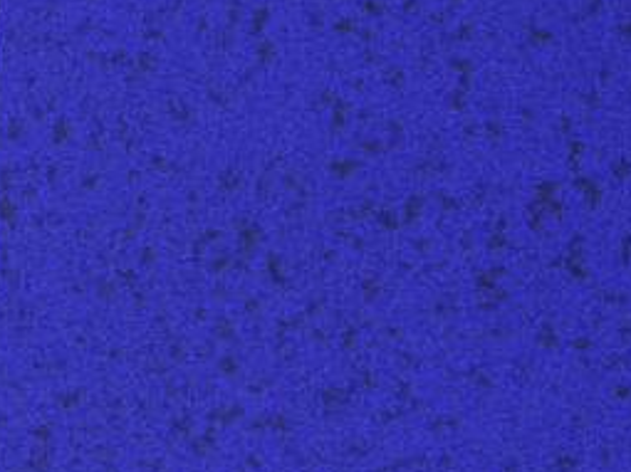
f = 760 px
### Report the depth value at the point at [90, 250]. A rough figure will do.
About 16 centimeters

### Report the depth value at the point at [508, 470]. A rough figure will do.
About 16 centimeters

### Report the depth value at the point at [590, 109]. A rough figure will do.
About 15 centimeters

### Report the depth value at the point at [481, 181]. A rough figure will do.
About 16 centimeters

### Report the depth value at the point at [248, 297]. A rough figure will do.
About 16 centimeters

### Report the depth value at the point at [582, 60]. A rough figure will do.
About 15 centimeters

